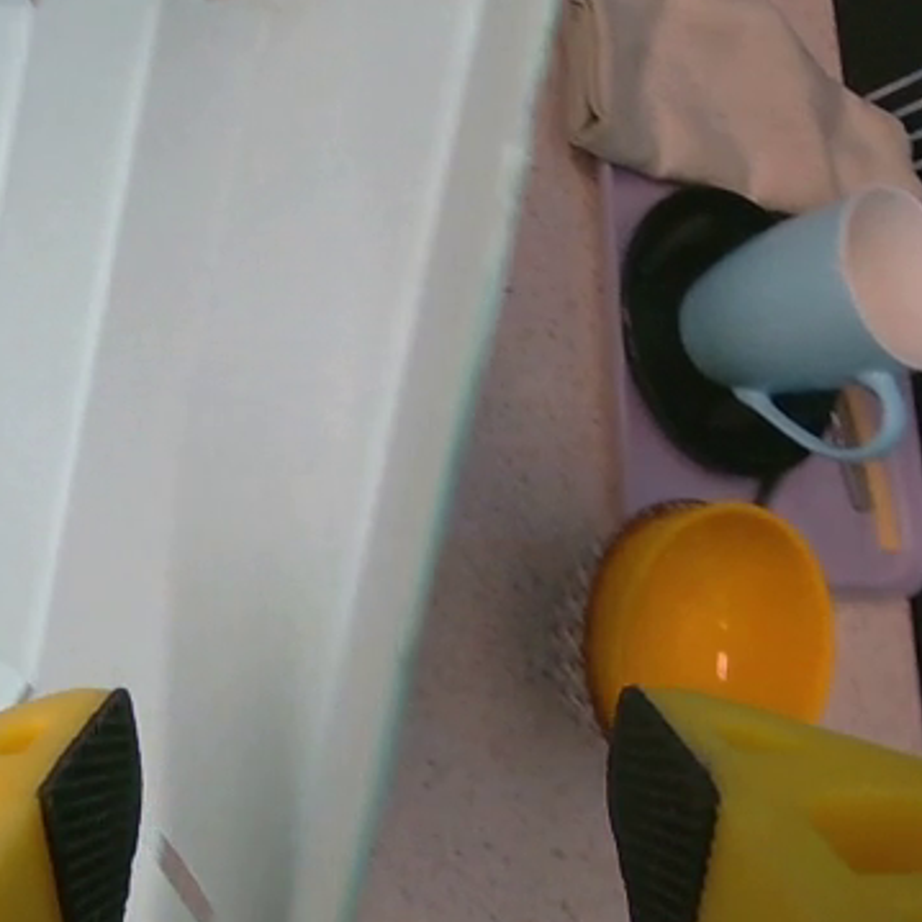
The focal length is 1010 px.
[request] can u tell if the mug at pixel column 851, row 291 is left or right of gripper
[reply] right
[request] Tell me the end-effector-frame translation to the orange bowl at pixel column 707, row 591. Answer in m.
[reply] right 0.140, down 0.194, forward 0.260
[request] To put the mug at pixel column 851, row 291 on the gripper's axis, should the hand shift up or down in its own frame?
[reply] down
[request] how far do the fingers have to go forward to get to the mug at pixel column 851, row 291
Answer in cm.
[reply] 30.8
